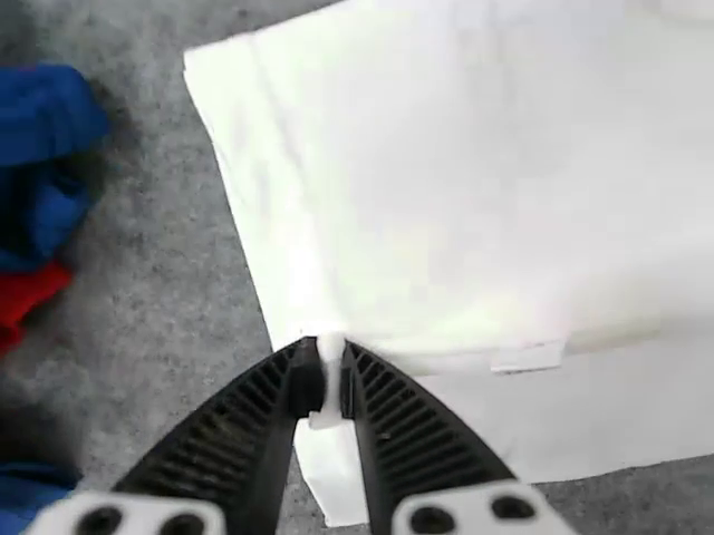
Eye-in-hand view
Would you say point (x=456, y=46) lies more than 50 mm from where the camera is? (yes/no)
Yes.

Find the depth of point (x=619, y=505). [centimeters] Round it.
Point (x=619, y=505) sits 18 cm from the camera.

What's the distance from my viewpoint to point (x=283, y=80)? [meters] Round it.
The camera sees point (x=283, y=80) at a depth of 0.14 m.

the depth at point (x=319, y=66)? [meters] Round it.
From where the picture was taken, point (x=319, y=66) is about 0.13 m away.

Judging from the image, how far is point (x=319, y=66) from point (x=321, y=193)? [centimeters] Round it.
From point (x=319, y=66) to point (x=321, y=193) it is 3 cm.

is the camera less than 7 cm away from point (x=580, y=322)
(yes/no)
No.

